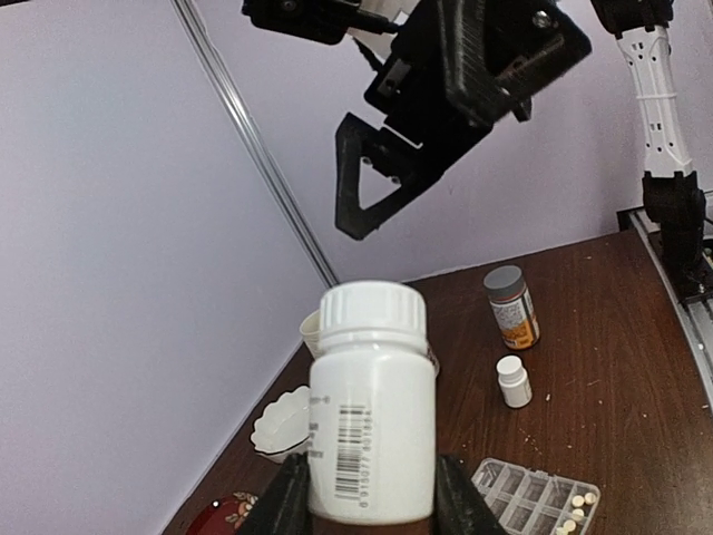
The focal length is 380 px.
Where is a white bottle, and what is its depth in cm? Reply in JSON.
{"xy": [372, 381], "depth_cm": 8.1}
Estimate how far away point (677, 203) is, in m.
0.356
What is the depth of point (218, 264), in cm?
71.9
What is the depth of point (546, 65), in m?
0.105
